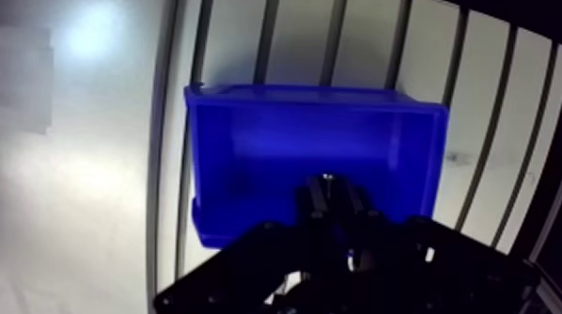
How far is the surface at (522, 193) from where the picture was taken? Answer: 28.6 cm
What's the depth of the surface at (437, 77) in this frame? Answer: 26.1 cm
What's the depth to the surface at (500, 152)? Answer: 27.6 cm
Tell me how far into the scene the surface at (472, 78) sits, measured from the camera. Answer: 25.9 cm
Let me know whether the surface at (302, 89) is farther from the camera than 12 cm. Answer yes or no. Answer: yes
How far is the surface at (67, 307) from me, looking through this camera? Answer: 35.3 cm
